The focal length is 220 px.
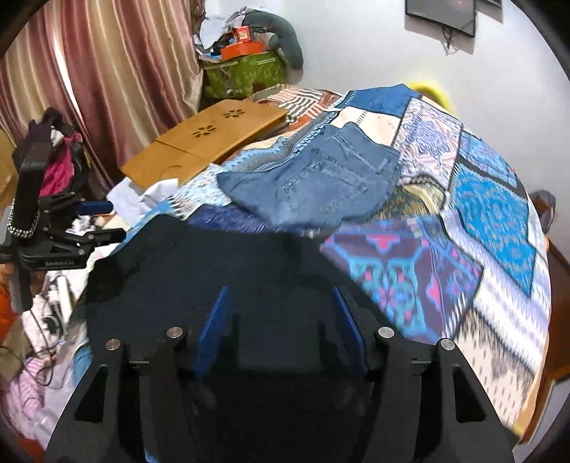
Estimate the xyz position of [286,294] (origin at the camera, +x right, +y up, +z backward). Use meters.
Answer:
(0.006, -0.050, -0.188)

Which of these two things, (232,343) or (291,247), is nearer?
(232,343)

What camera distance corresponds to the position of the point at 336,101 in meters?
0.58

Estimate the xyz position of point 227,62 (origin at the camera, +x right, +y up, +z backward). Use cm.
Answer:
(-32.6, 110.0, -104.6)

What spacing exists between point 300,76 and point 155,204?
147.9 cm

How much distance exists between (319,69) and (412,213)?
1.44 meters

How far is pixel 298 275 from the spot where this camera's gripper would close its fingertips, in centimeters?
6.9

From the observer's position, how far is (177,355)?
0.06 meters

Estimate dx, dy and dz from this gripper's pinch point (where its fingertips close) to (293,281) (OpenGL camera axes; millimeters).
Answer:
(12, -3, -65)

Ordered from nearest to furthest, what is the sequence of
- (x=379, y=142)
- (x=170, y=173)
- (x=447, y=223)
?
(x=447, y=223) < (x=379, y=142) < (x=170, y=173)

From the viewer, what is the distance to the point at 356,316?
0.277 feet

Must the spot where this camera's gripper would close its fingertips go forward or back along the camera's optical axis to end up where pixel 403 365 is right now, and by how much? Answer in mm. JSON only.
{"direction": "back", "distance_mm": 77}

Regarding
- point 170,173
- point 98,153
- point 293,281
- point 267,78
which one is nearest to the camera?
point 293,281

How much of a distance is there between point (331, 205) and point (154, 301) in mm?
279

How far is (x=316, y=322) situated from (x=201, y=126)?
2.313ft

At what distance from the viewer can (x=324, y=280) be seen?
19.1cm

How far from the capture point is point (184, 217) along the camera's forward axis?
0.33m

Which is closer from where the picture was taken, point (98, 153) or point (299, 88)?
point (299, 88)

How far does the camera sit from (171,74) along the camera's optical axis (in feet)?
3.48

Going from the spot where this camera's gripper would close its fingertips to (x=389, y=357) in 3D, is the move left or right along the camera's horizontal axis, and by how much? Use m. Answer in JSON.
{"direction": "right", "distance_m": 0.035}

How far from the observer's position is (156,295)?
0.675 ft

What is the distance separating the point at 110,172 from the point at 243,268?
150.8 centimetres

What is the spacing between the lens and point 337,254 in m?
0.23

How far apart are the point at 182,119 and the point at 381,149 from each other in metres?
1.43

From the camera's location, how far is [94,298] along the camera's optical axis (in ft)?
0.67

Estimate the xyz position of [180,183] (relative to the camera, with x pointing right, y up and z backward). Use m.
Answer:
(-0.239, 0.128, -0.484)

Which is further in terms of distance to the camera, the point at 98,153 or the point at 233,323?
the point at 98,153
